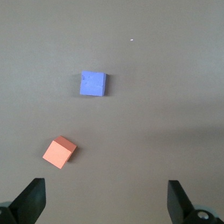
**Question:** From the end effector's own viewpoint, up or down to point at the purple block seen at 92,82?
**Answer:** up

**Question:** Given the gripper's current pointing direction, how far ahead of the fingertips is the orange block seen at 59,152, in mm?
**Answer:** roughly 397mm

**Question:** Is it a move to the right to line the TCP up with the orange block seen at 59,152?
**Answer:** no

**Question:** I need to center on the purple block seen at 92,82. Shift left or right?
**Answer:** left

